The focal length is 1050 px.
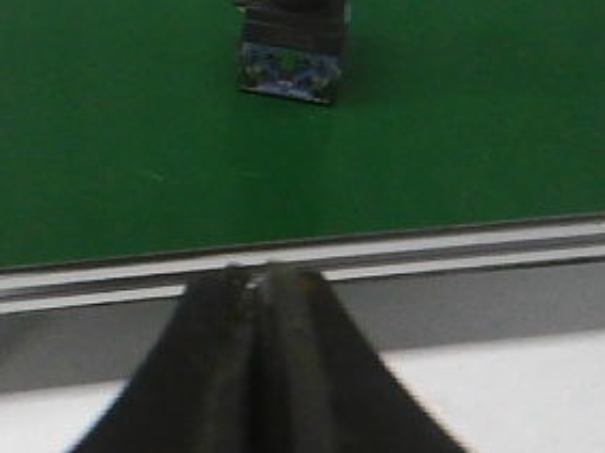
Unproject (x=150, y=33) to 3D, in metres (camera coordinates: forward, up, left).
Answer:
(0.383, 0.071, 0.056)

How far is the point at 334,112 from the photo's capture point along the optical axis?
367 millimetres

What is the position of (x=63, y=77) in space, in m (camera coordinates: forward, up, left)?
(0.365, 0.052, 0.084)

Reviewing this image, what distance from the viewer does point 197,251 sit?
32.6cm

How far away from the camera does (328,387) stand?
0.285 ft

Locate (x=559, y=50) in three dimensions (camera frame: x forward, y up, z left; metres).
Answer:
(0.398, 0.067, -0.097)

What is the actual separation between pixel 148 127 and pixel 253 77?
0.04 m

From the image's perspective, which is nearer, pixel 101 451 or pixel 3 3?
pixel 101 451

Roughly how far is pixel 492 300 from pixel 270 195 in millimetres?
119

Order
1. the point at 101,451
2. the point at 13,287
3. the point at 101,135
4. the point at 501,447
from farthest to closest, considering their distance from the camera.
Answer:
the point at 501,447 → the point at 101,135 → the point at 13,287 → the point at 101,451

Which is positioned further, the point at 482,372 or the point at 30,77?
the point at 482,372

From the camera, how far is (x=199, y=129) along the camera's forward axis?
356 mm

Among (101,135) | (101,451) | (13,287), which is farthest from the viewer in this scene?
(101,135)

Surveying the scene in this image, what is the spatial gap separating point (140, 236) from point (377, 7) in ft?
0.46

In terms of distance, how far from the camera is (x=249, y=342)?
0.10 metres

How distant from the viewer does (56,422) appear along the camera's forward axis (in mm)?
366

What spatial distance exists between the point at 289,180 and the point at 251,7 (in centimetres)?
5.8

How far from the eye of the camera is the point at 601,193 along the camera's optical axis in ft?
1.17

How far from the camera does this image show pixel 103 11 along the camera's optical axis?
388 mm

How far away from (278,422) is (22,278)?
23.8cm

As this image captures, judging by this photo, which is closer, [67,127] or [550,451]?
[67,127]

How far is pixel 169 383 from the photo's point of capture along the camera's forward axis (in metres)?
0.09

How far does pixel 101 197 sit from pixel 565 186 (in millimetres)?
153
